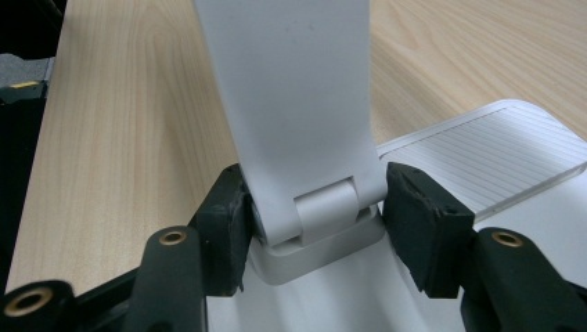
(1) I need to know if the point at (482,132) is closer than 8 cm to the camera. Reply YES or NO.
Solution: NO.
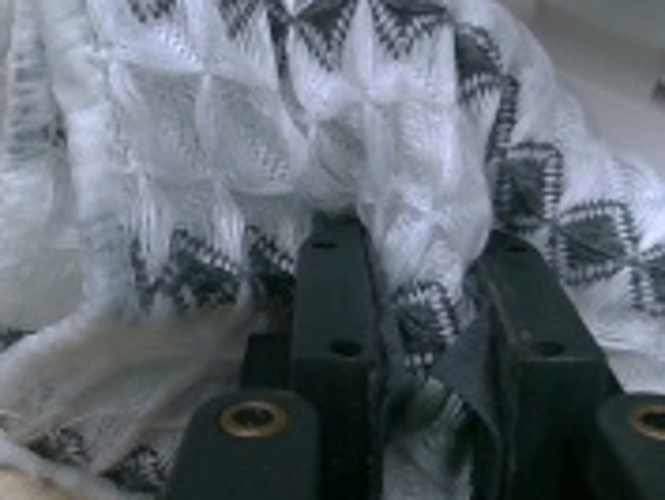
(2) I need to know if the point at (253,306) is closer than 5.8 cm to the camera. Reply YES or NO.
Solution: NO.
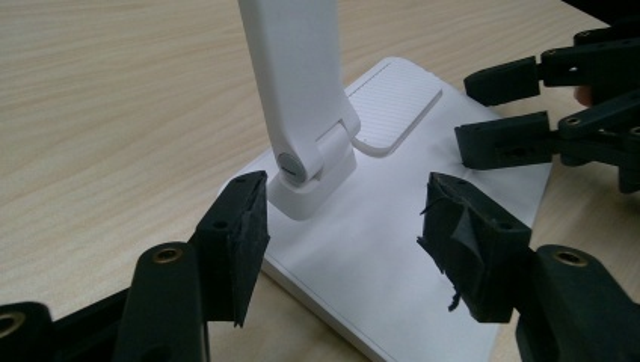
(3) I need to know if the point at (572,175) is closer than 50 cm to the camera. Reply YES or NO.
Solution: YES.
